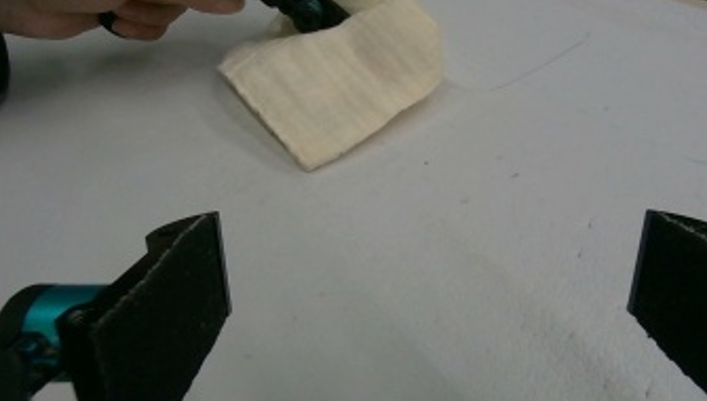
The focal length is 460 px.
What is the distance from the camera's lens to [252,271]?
18.6 centimetres

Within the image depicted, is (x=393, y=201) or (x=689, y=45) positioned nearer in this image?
(x=393, y=201)

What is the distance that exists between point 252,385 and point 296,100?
15.0cm

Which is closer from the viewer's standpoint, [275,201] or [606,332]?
[606,332]

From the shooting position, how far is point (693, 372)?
0.076 meters

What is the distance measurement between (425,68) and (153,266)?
0.704 feet

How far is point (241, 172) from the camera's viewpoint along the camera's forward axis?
231 millimetres

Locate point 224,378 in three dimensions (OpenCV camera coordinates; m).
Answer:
(-0.043, 0.060, 0.155)

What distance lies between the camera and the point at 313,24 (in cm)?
27.7

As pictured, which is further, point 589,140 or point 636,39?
point 636,39

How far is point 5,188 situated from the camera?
0.760ft

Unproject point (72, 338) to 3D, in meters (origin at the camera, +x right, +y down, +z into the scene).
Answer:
(-0.035, 0.018, 0.059)

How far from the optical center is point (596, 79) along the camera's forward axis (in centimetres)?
28.0

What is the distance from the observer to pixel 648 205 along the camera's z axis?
0.202m

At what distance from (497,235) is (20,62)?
33.4cm

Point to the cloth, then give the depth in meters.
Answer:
(349,62), 0.257 meters

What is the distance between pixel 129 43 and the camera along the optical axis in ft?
1.113

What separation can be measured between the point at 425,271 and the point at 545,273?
48 millimetres
